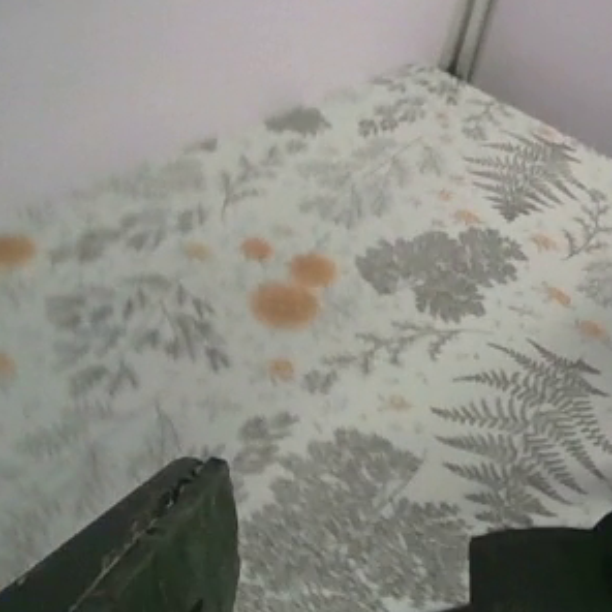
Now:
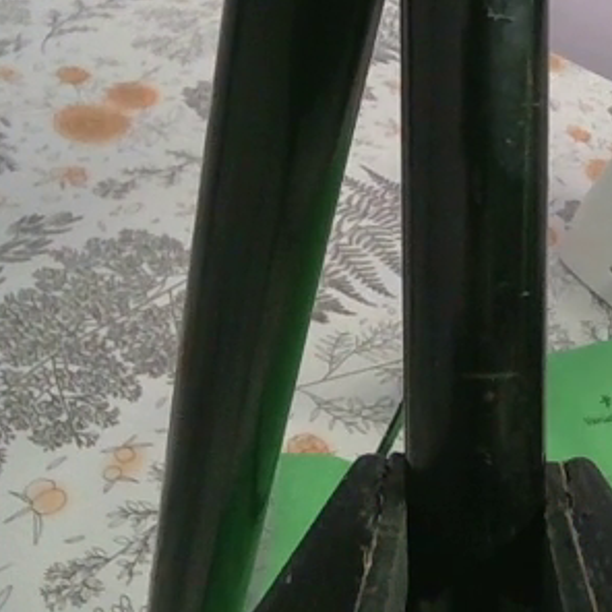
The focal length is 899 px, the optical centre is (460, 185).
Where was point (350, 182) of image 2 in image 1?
[523, 361]
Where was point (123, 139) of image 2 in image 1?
[314, 322]
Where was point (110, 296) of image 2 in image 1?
[341, 508]
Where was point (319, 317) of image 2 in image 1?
[524, 519]
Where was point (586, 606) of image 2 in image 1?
on the gripper
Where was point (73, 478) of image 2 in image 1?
out of view
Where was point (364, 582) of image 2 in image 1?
on the gripper
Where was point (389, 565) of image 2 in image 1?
on the gripper
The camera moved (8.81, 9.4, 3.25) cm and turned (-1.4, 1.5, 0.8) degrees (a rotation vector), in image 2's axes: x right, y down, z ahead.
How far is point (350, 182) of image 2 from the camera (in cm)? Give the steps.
Same point in image 1: (523, 361)
Lens distortion: small
With the camera's turn undone = (523, 361) rotated by (1.4, -1.5, -0.8) degrees = (501, 337)
Parallax in y = 337 - 182 = 155 px
Pixels from centre = 337 - 185 = 152 px
Depth = (focal length * move down - pixels from centre * move ahead) / parallax = (899 * 9.4 - 152 * 3.25) / 155 = (8450.6 - 494) / 155 = 7956.6 / 155 = 51.3 cm
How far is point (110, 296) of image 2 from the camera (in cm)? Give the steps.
Same point in image 1: (341, 508)
Lens distortion: small
With the camera's turn undone = (341, 508) rotated by (1.4, -1.5, -0.8) degrees = (322, 486)
Parallax in x = 322 - 110 = 212 px
Pixels from centre = 322 - 460 = -138 px
Depth = (focal length * move right - pixels from centre * move ahead) / parallax = (899 * 8.81 - (-138) * 3.25) / 212 = (7920.19 - (-448.5)) / 212 = 8368.69 / 212 = 39.5 cm
